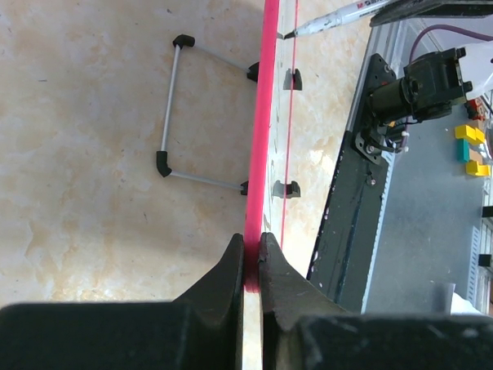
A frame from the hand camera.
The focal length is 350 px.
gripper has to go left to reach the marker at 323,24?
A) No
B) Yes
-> A) No
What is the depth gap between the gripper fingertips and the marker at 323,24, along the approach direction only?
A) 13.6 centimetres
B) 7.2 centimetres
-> A) 13.6 centimetres
